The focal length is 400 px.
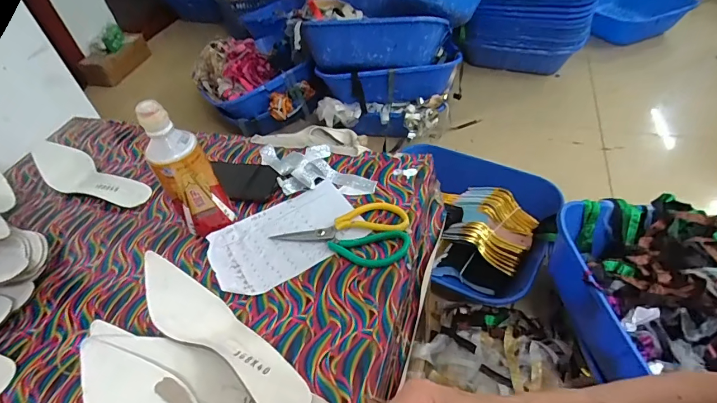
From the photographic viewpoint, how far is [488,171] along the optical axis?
4.462ft

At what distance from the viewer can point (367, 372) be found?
424 mm

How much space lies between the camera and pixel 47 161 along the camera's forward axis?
72.2 centimetres

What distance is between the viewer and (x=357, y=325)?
1.519ft

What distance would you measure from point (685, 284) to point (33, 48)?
147.8cm

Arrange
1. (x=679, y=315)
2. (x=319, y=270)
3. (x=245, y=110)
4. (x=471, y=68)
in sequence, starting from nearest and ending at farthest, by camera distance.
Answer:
1. (x=319, y=270)
2. (x=679, y=315)
3. (x=245, y=110)
4. (x=471, y=68)

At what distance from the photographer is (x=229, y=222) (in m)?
0.59

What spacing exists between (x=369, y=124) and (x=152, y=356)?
145.2 cm

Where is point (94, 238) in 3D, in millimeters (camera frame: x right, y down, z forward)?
(-400, 56, 618)

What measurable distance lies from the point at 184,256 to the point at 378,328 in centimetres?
29.7

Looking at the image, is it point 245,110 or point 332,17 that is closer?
point 332,17

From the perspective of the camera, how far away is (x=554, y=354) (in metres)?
1.05

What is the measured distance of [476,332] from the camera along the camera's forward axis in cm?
112.3

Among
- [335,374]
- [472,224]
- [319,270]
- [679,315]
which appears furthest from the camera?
[472,224]

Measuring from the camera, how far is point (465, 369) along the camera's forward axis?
102.6cm

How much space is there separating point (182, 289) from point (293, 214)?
18.7 centimetres

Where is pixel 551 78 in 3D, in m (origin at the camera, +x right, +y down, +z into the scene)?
(1.096, -0.695, 2.262)

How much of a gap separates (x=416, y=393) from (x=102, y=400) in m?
0.31

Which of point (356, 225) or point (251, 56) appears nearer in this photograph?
point (356, 225)

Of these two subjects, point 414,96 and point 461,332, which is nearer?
point 461,332

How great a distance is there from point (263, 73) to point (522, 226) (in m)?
1.39

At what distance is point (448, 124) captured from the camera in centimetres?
191.6

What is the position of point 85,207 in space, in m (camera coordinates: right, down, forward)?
(-0.448, 0.011, 0.671)
